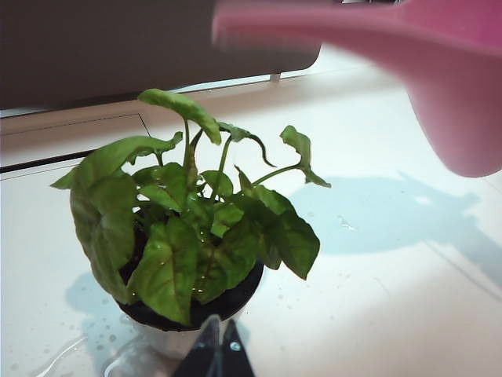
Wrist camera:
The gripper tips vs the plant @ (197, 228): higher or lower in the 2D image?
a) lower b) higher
a
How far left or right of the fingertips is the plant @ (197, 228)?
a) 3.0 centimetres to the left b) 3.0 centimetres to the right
a
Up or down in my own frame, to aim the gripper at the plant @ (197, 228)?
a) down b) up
a
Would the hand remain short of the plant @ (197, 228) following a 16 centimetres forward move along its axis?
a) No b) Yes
a
